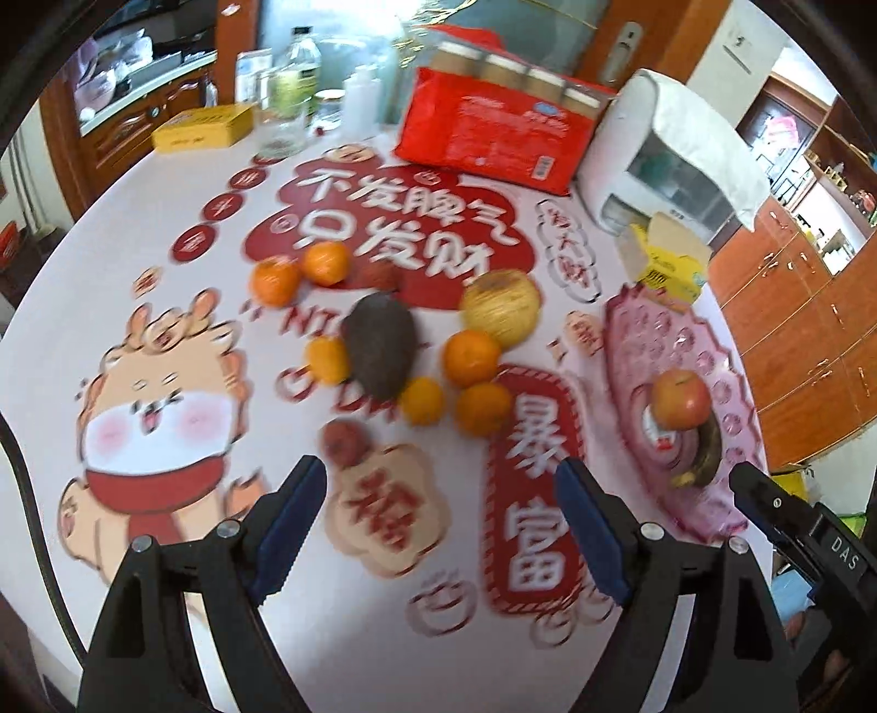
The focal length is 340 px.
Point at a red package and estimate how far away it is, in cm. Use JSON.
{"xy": [483, 137], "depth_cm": 38.7}
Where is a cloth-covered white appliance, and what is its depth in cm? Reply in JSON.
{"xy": [658, 148], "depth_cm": 32.3}
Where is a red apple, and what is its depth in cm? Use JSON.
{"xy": [680, 398], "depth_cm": 26.5}
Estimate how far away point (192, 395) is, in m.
0.21
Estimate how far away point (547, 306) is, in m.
0.34
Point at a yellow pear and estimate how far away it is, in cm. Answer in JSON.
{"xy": [499, 307], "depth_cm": 25.4}
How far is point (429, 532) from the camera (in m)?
0.21
